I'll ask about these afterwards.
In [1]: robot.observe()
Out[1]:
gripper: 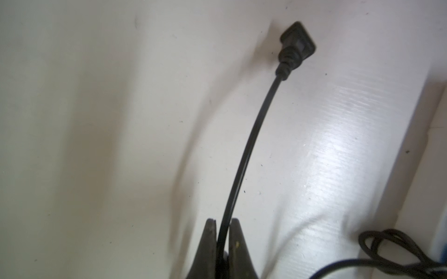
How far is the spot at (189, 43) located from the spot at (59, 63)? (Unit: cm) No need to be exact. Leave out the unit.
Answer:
13
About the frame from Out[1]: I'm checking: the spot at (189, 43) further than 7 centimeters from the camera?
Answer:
yes
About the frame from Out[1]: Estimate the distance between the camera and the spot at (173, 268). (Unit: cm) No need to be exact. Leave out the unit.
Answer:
15
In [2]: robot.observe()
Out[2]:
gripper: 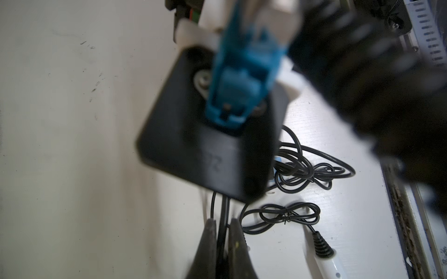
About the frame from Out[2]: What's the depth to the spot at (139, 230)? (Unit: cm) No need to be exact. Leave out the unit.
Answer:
27
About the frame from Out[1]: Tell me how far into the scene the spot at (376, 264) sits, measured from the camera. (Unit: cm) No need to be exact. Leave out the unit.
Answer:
13
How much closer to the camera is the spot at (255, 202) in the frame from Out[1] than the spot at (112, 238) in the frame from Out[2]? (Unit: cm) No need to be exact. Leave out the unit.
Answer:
12
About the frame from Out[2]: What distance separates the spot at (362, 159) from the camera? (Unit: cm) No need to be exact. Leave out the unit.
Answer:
26
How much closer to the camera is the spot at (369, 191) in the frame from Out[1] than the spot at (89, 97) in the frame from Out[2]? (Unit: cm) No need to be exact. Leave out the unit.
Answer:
16
